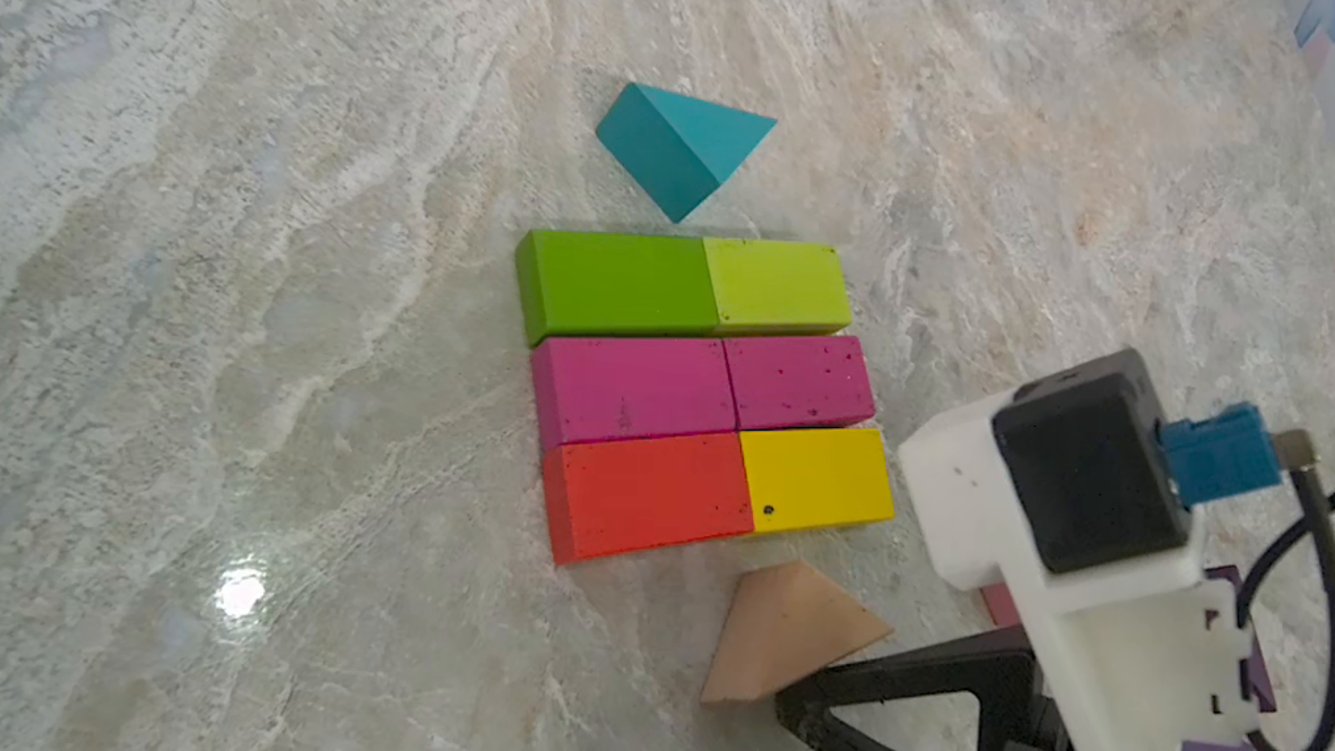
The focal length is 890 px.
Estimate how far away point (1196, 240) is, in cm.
51.8
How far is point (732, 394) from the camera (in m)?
0.279
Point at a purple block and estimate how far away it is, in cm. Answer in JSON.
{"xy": [623, 389], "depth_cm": 25.8}
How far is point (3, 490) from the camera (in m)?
0.186
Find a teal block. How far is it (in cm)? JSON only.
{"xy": [683, 142], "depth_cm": 28.2}
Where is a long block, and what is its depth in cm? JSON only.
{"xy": [631, 493], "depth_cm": 24.8}
